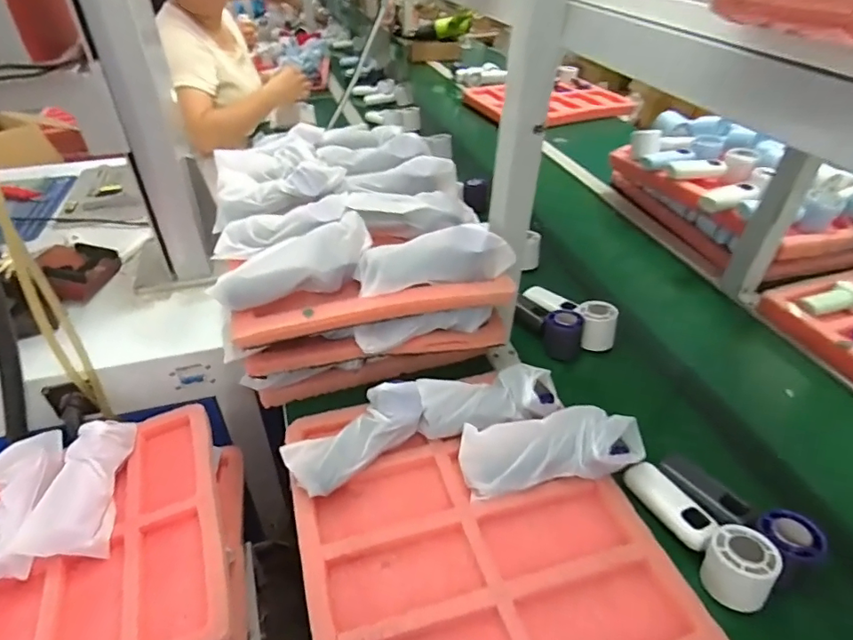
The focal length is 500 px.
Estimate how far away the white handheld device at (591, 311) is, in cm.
78.4
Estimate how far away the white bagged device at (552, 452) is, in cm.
54.7
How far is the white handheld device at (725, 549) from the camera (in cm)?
51.5
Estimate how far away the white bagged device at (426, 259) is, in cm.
60.3
